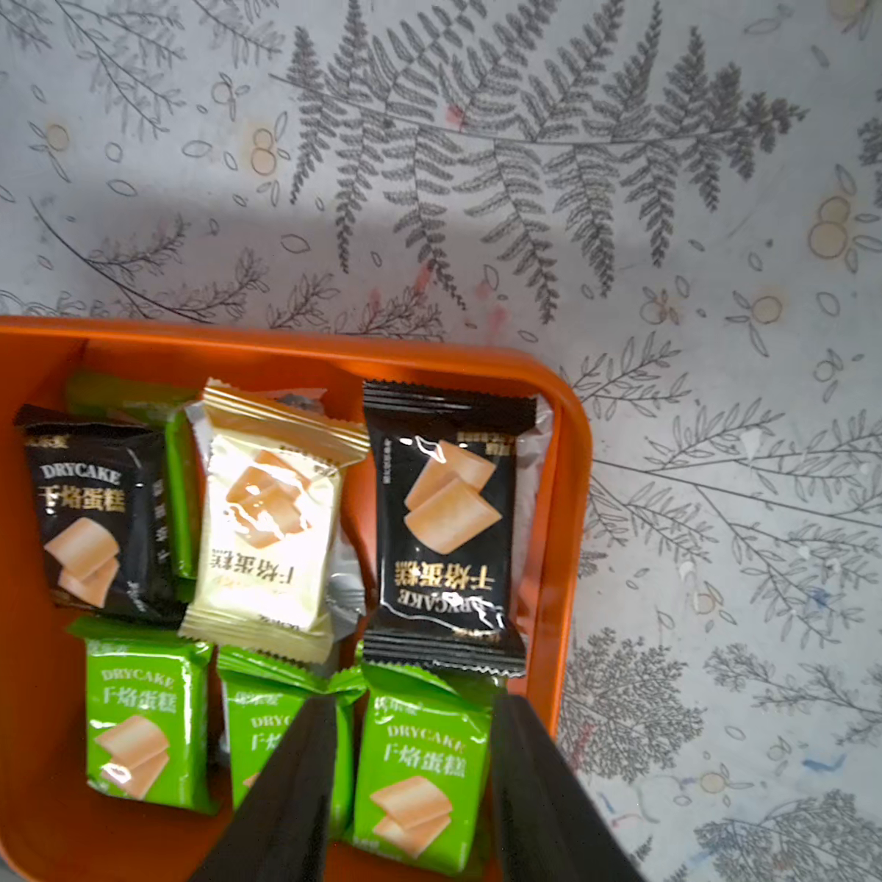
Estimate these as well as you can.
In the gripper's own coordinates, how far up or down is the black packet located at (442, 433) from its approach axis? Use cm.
2.4 cm up

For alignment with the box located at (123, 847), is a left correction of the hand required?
Yes

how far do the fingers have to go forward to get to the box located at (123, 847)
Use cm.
~3.6 cm

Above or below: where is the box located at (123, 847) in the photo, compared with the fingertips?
Below

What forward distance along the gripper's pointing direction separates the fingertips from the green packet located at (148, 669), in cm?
~6.1 cm

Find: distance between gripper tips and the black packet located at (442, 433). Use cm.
~7.4 cm

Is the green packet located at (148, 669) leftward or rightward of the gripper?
Left

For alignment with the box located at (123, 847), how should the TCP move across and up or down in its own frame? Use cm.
10.7 cm to the left, 11.7 cm down

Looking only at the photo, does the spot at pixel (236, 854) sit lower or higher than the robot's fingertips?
Lower

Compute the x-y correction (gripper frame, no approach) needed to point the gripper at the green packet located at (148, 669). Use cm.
9.6 cm to the left, 5.9 cm down

